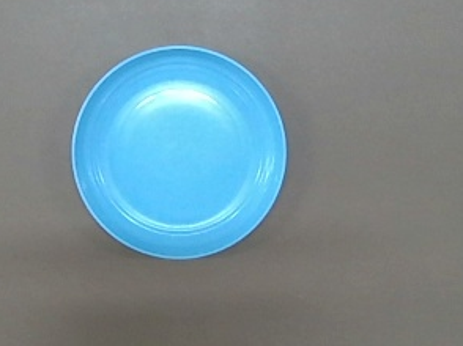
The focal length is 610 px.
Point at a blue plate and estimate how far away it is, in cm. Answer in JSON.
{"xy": [177, 147], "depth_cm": 58.0}
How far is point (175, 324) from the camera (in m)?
0.61
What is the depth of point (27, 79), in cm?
57.9
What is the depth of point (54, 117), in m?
0.58
